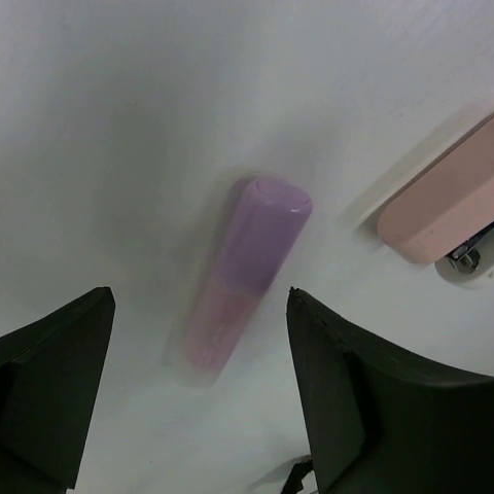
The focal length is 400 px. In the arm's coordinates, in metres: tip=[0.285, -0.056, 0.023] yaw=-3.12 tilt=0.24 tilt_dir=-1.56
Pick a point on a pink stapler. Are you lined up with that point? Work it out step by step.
Pink stapler: at (464, 200)
Where the gripper would land: (197, 265)
Gap right in the picture ≈ 0.085 m
Gap up in the picture ≈ 0.041 m
Picture right, in the arm's axes = (cos(yaw), sin(yaw)) = (cos(-3.12), sin(-3.12)) = (-1.000, -0.022)
Picture up, in the arm's axes = (-sin(yaw), cos(yaw)) = (0.022, -1.000)
Move = gap right * picture right + gap up * picture up = 0.085 * (-1.000, -0.022) + 0.041 * (0.022, -1.000) = (-0.084, -0.043) m
Target = tip + move = (0.285, -0.056) + (-0.084, -0.043) = (0.201, -0.099) m
Distance to move = sqrt((-0.084)^2 + (-0.043)^2) = 0.094 m
Lined up (within 0.02 m)? 0.094 >= 0.02, so no
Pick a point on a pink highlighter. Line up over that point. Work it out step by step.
Pink highlighter: at (244, 279)
Where the gripper would land: (197, 265)
Gap right in the picture ≈ 0.018 m
Gap up in the picture ≈ 0.006 m (as if seen from straight overhead; perspective puts the point's pixel below the landing spot)
Picture right, in the arm's axes = (cos(yaw), sin(yaw)) = (cos(-3.12), sin(-3.12)) = (-1.000, -0.022)
Picture up, in the arm's axes = (-sin(yaw), cos(yaw)) = (0.022, -1.000)
Move = gap right * picture right + gap up * picture up = 0.018 * (-1.000, -0.022) + 0.006 * (0.022, -1.000) = (-0.018, -0.006) m
Target = tip + move = (0.285, -0.056) + (-0.018, -0.006) = (0.267, -0.062) m
Distance to move = sqrt((-0.018)^2 + (-0.006)^2) = 0.019 m
Lined up before the move (within 0.02 m)? 0.019 < 0.02, so yes
